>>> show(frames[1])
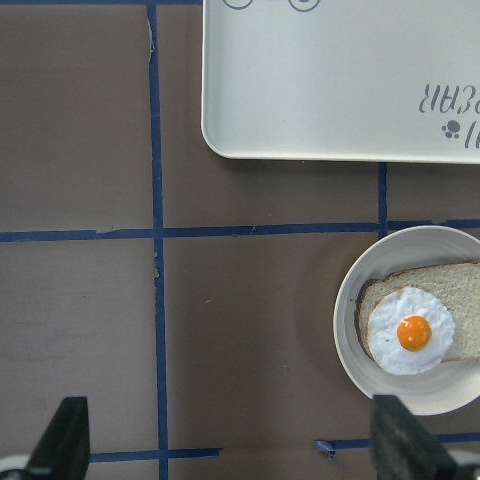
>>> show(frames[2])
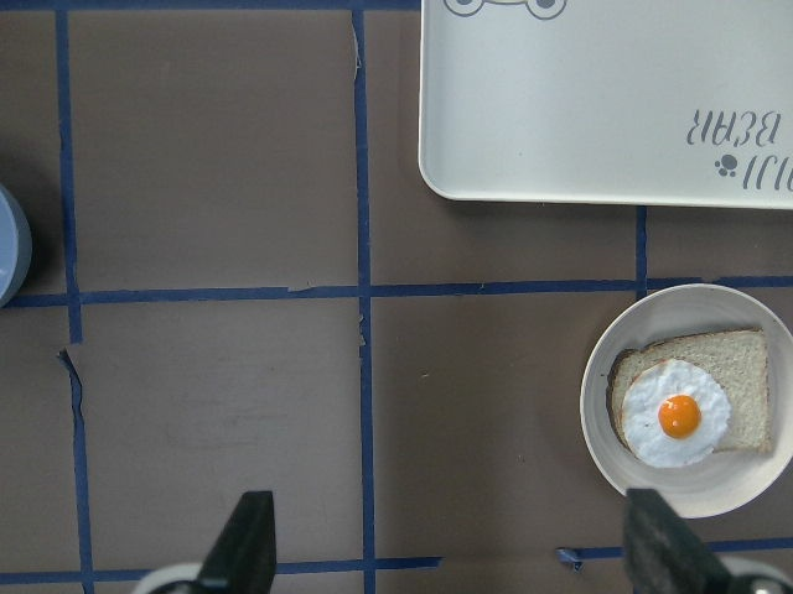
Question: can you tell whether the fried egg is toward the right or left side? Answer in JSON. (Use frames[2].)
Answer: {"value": "right"}

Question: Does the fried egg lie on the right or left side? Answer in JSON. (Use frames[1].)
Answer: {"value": "right"}

